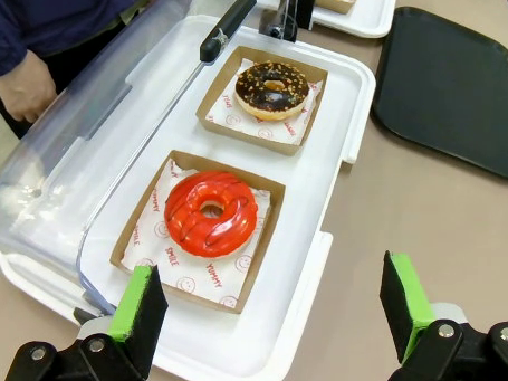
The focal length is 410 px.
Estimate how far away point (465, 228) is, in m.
0.428
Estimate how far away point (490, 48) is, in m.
0.657
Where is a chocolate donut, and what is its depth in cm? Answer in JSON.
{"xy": [271, 89], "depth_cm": 50.4}
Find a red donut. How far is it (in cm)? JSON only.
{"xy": [208, 236], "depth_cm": 36.7}
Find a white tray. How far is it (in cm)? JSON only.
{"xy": [237, 355], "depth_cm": 33.1}
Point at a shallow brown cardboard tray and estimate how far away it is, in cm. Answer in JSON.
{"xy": [314, 74], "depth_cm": 53.8}
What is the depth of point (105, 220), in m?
0.410
